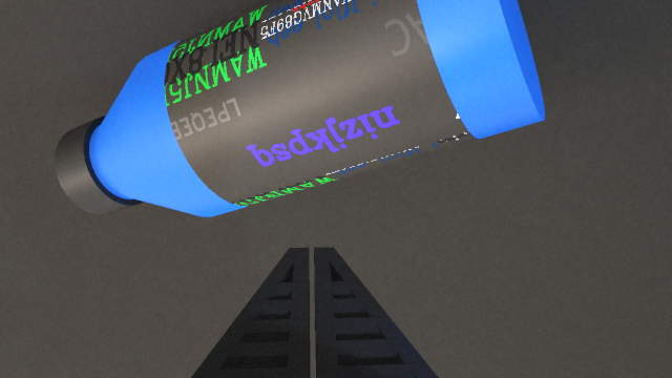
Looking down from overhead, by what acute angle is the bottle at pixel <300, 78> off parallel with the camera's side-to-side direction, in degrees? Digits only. 29
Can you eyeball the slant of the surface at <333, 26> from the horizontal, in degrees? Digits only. 56
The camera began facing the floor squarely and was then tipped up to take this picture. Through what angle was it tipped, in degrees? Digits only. 49
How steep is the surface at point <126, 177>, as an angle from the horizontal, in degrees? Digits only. 30
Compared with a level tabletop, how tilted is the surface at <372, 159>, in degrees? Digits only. 22
